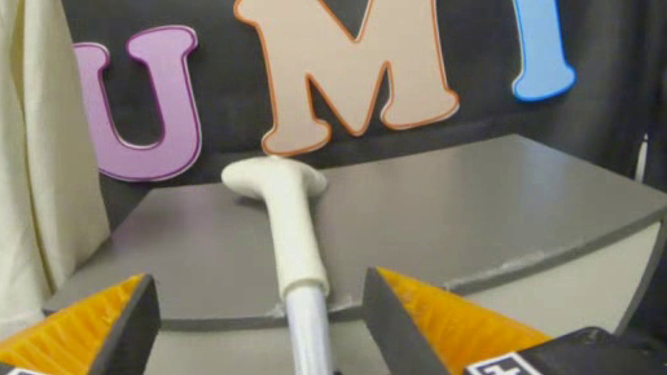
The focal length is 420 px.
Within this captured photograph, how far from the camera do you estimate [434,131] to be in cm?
75.0

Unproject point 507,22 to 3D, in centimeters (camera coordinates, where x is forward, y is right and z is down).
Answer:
(66.9, 33.5, -32.4)

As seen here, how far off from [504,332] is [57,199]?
35.7 centimetres

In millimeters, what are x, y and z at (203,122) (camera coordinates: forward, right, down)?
(696, -225, -128)

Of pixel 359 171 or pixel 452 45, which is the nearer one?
pixel 359 171

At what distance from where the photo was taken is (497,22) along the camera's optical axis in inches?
26.27

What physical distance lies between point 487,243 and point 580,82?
612 mm

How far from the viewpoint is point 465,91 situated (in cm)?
71.9

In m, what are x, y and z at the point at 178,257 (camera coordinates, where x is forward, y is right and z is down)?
(0.365, -0.139, 0.080)

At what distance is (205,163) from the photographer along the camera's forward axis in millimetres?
732

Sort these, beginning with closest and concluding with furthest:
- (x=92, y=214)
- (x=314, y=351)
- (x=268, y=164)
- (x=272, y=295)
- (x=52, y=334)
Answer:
(x=52, y=334)
(x=314, y=351)
(x=272, y=295)
(x=92, y=214)
(x=268, y=164)

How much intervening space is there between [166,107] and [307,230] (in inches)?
18.63

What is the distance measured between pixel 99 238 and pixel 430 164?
41.3cm

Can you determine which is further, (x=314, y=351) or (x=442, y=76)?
(x=442, y=76)

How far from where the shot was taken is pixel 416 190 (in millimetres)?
469

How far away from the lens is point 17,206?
27.9 cm

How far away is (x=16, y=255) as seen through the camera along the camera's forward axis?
28.4 cm

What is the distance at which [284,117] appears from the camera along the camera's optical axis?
2.315ft

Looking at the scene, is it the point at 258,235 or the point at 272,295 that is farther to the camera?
the point at 258,235

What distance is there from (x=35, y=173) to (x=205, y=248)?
17.5 cm

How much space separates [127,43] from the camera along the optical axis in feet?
2.028

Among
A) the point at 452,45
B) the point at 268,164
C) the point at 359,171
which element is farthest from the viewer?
the point at 452,45

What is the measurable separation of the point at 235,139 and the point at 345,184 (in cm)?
28.2
